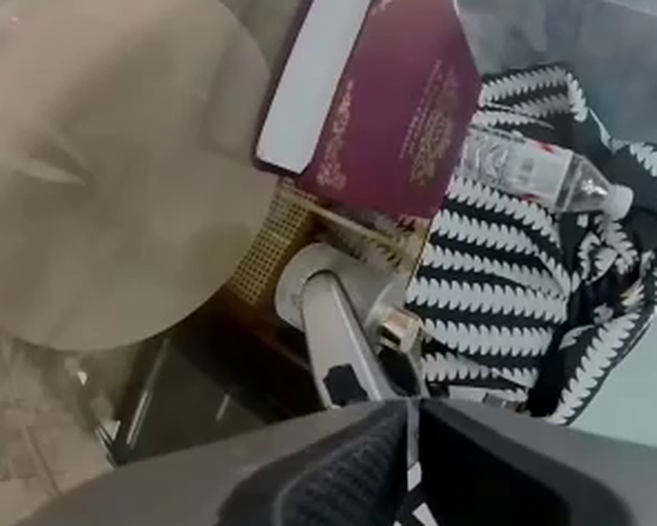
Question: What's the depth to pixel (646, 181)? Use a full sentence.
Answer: The distance between the lens and pixel (646, 181) is 370 mm.

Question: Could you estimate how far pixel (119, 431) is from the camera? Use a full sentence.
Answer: The estimated depth of pixel (119, 431) from the camera is 683 mm.

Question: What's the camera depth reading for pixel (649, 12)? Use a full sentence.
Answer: Relative to the camera, pixel (649, 12) sits at a depth of 262 mm.

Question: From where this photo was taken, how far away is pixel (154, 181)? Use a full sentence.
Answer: From the lens, pixel (154, 181) is about 407 mm away.

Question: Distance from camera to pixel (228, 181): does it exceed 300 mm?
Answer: yes

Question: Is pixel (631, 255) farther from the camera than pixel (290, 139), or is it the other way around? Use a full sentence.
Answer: Comparing how far pixel (631, 255) and pixel (290, 139) are from the camera, the farther is pixel (631, 255).

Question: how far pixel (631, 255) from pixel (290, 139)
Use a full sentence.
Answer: The estimated distance from pixel (290, 139) to pixel (631, 255) is 555 mm.

